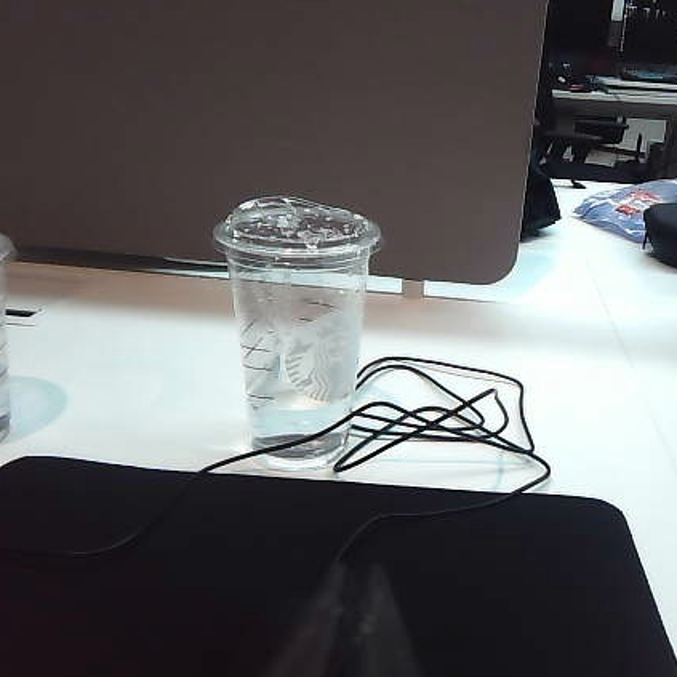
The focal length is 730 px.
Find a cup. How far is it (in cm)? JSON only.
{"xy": [296, 253], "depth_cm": 39.1}
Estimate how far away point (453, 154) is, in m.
0.669
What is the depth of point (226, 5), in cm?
63.3
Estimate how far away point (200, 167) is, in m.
0.695
